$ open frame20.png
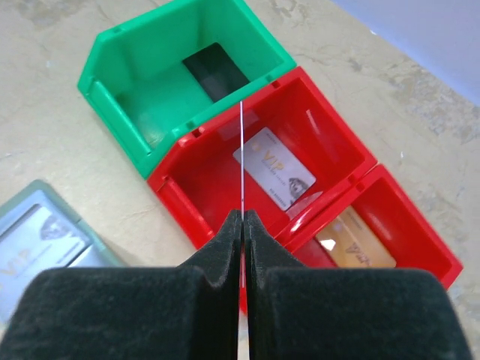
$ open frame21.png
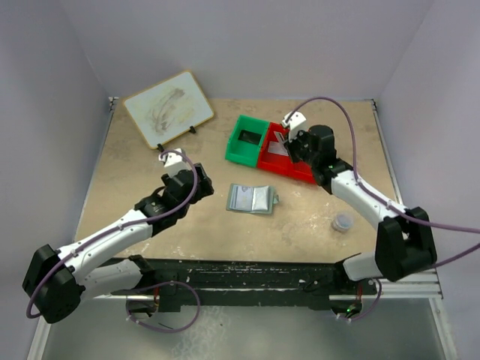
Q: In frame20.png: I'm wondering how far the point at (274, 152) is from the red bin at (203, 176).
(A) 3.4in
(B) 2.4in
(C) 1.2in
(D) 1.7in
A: A
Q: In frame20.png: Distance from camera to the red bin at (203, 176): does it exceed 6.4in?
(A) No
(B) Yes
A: B
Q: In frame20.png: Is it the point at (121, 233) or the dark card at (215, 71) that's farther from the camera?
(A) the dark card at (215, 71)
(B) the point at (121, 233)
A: A
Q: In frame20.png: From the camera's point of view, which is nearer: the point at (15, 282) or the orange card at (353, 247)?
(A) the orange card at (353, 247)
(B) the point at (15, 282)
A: B
